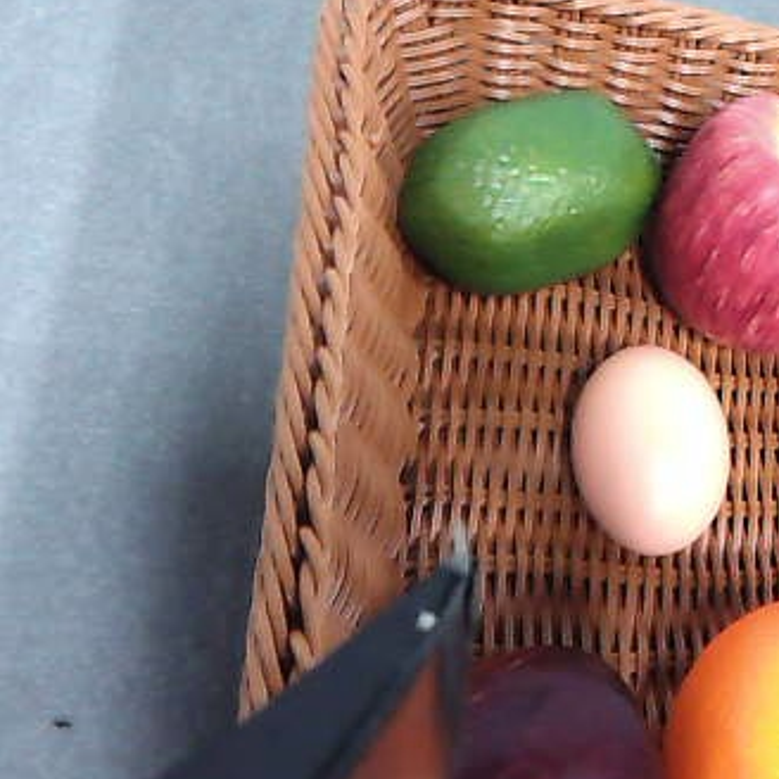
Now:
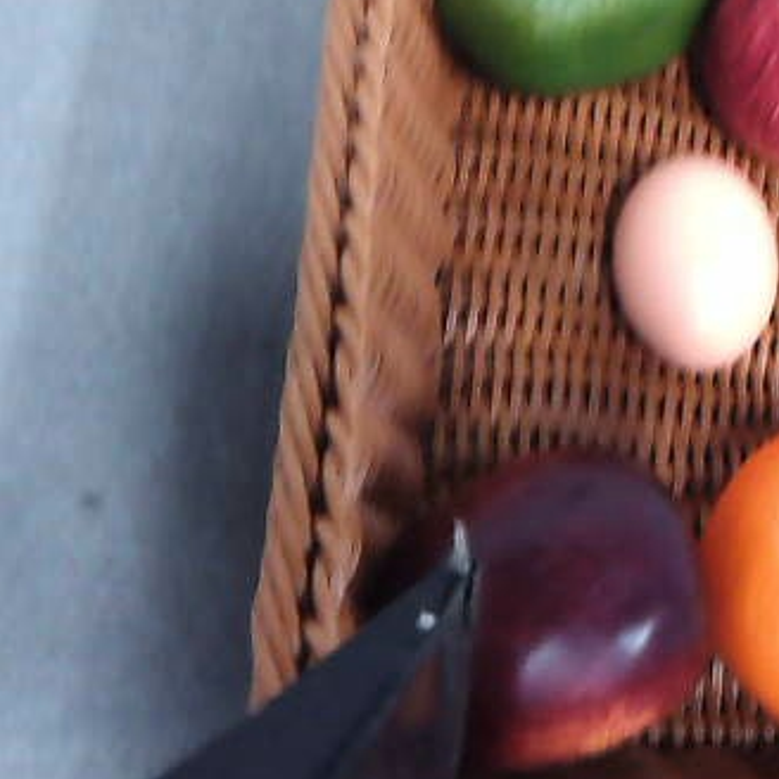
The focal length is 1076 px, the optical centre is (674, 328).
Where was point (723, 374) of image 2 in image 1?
[683, 555]
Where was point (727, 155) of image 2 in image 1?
[680, 337]
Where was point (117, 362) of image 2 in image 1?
[90, 578]
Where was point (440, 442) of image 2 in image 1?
hidden
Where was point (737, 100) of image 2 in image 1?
[685, 289]
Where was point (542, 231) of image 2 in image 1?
[504, 422]
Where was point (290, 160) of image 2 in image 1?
[261, 367]
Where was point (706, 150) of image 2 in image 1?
[659, 334]
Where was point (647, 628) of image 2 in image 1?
out of view
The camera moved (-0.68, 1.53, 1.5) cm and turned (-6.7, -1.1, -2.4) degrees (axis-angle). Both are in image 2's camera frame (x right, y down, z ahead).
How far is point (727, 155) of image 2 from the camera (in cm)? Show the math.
Same point in image 1: (680, 337)
Lens distortion: small
Corrected for the turn = (680, 337) rotated by (6.7, 1.1, 2.4) degrees = (703, 211)
Shift in y = 211 - 155 = 56 px
Pixels from centre = 211 - 328 = -117 px
Depth = (focal length * move down - pixels from centre * move ahead) / shift = (1076 * 1.53 - (-117) * 1.5) / 56 = (1646.28 - (-175.5)) / 56 = 1821.78 / 56 = 32.5 cm
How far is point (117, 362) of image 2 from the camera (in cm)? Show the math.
Same point in image 1: (90, 578)
Lens distortion: small
Corrected for the turn = (90, 578) rotated by (6.7, 1.1, 2.4) degrees = (120, 423)
Shift in y = 423 - 362 = 61 px
Pixels from centre = 423 - 328 = 95 px
Depth = (focal length * move down - pixels from centre * move ahead) / shift = (1076 * 1.53 - 95 * 1.5) / 61 = (1646.28 - 142.5) / 61 = 1503.78 / 61 = 24.7 cm
